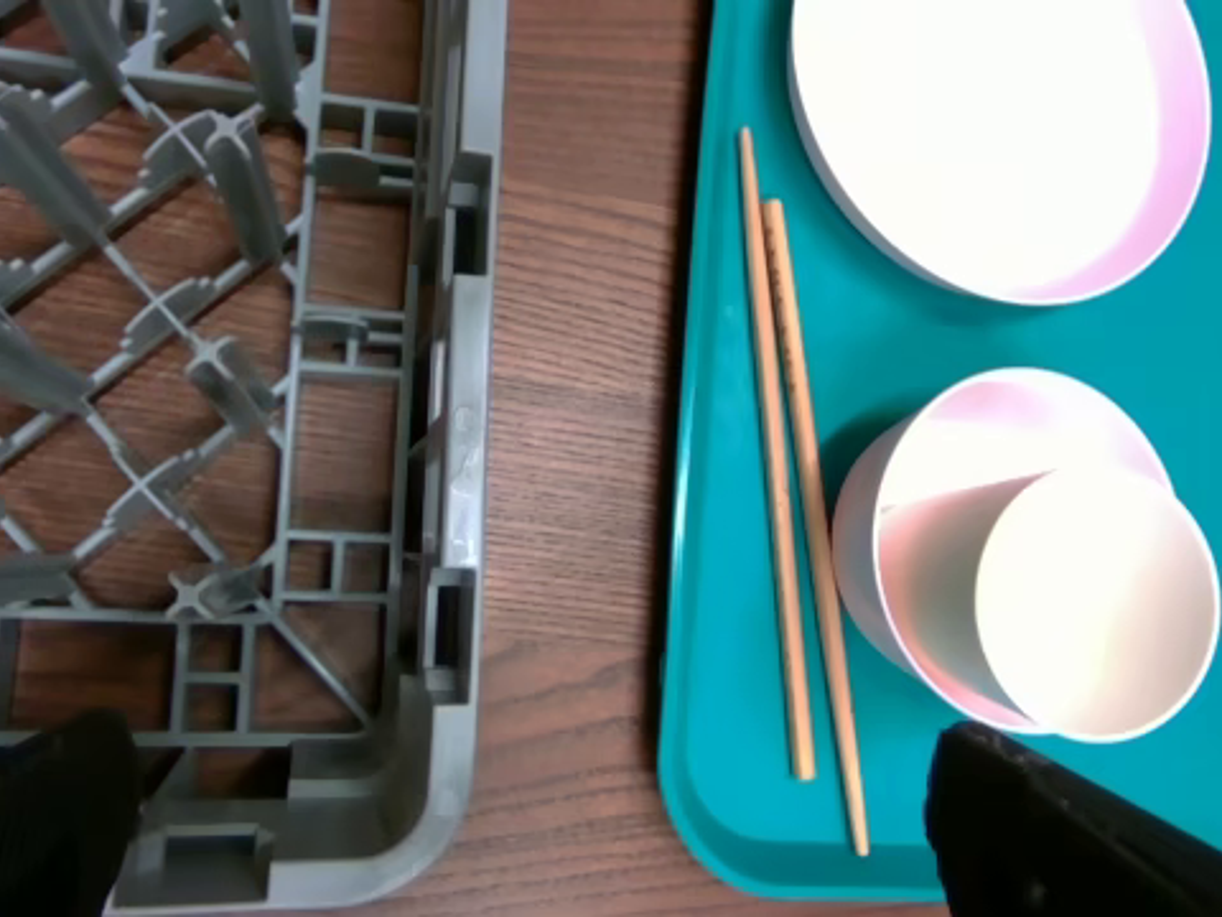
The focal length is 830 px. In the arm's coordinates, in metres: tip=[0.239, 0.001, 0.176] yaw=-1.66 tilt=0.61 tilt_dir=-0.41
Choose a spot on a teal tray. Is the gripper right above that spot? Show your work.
Teal tray: pixel (1210, 345)
Where the gripper would land: (444, 659)
Error right in the picture ≈ 0.338 m
Error up in the picture ≈ 0.116 m
Picture right, in the arm's axes = (cos(yaw), sin(yaw)) = (cos(-1.66), sin(-1.66)) = (-0.089, -0.996)
Picture up, in the arm's axes = (-sin(yaw), cos(yaw)) = (0.996, -0.089)
Move = error right × picture right + error up × picture up = 0.338 × (-0.089, -0.996) + 0.116 × (0.996, -0.089) = (0.085, -0.347) m
New position = tip + move = (0.239, 0.001) + (0.085, -0.347) = (0.324, -0.346) m
Distance to move = √(0.085² + (-0.347)²) = 0.357 m
Lined up (within 0.02 m)? 0.357 ≥ 0.02, so no
